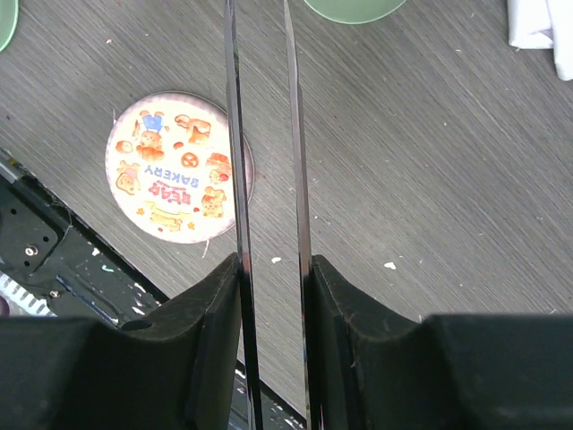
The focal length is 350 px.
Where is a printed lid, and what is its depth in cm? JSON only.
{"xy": [170, 166], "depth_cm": 30.6}
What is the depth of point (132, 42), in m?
0.291
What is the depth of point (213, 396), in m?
0.081
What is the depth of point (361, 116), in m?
0.288
